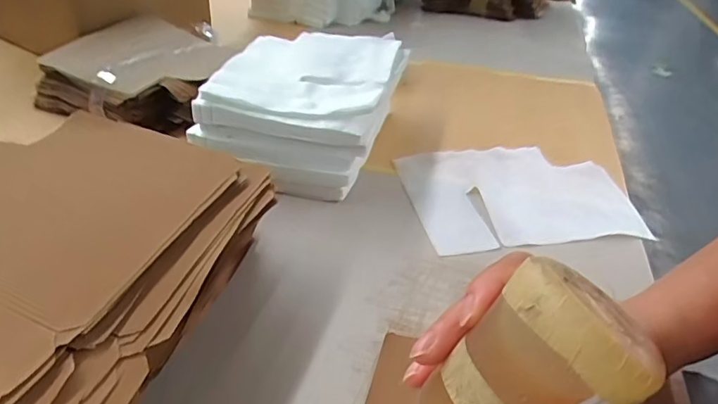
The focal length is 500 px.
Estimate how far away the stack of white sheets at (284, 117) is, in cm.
60.1
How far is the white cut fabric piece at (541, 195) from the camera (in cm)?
54.2
